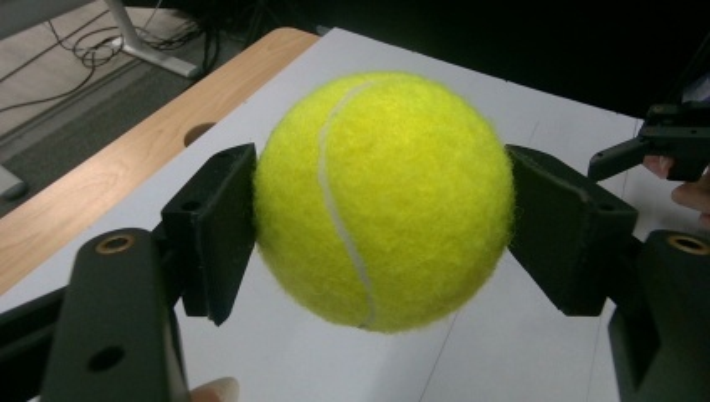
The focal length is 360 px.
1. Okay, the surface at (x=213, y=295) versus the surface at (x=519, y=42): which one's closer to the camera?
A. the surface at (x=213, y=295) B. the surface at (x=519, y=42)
A
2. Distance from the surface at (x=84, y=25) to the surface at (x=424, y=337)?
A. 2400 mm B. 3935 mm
A
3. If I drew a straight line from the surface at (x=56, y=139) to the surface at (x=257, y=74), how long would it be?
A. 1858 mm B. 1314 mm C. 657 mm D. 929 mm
B
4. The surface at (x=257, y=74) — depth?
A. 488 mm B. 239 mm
A
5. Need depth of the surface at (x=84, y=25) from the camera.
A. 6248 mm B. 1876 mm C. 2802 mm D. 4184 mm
B
